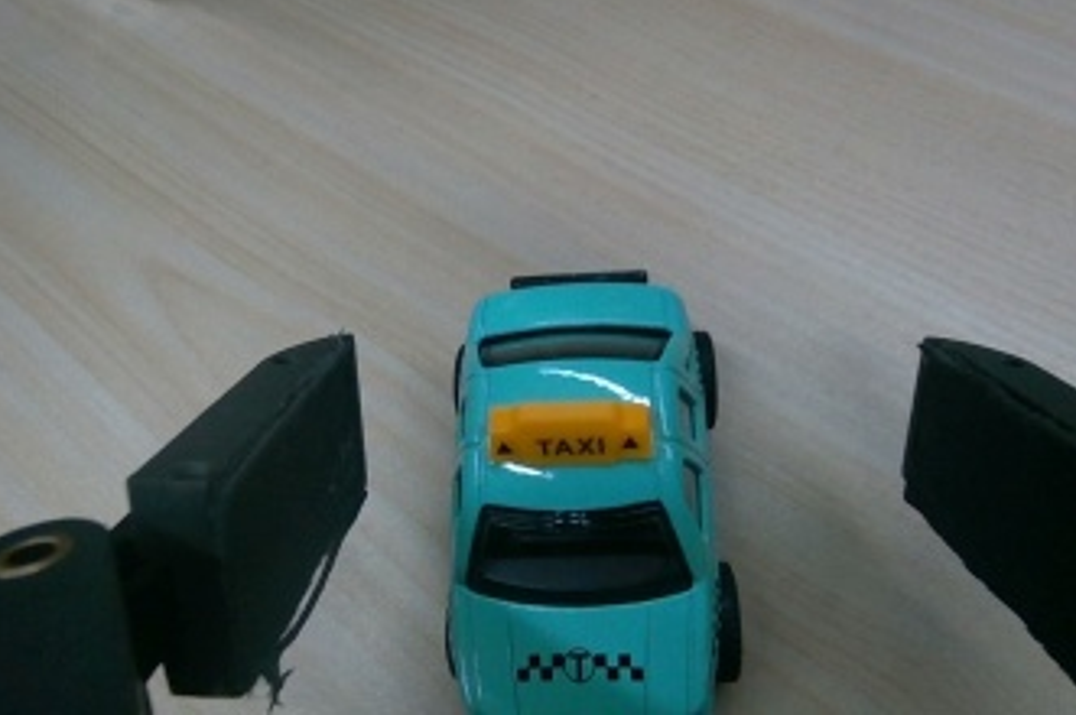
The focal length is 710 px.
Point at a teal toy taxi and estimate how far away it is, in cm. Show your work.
Position in the image: (593, 599)
Edges: (453, 494), (710, 494)
Apparent size = 710 - 453 = 257 px
Physical size ≈ 3.4 cm
Depth = focal length * physical size / apparent size = 710 * 3.4 / 257 = 9.4 cm
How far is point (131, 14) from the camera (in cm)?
17.7
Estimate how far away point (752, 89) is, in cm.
14.7
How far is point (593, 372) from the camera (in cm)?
9.5
